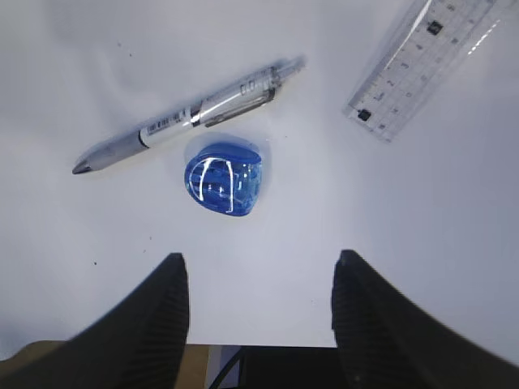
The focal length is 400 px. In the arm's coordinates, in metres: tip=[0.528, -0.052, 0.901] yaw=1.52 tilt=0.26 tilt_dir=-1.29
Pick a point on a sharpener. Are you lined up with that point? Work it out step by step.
Sharpener: at (225, 179)
Going straight down, the gripper lands at: (302, 132)
Offset right in the picture: about -0.037 m
Offset up in the picture: about -0.022 m
Picture right, in the arm's axes = (cos(yaw), sin(yaw)) = (cos(1.52), sin(1.52)) = (0.051, 0.999)
Picture up, in the arm's axes = (-sin(yaw), cos(yaw)) = (-0.999, 0.051)
Move = offset right * picture right + offset up * picture up = -0.037 * (0.051, 0.999) + (-0.022) * (-0.999, 0.051) = (0.020, -0.038) m
Goal = tip + move = (0.528, -0.052) + (0.020, -0.038) = (0.548, -0.090) m
Length of the move = sqrt(0.020^2 + (-0.038)^2) = 0.043 m
Lined up (within 0.02 m)? 0.043 >= 0.02, so no
